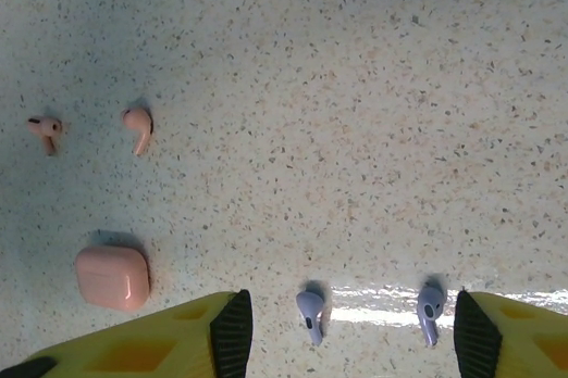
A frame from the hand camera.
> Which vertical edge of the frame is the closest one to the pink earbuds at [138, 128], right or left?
Left
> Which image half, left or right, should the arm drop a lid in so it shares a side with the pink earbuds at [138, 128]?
Left
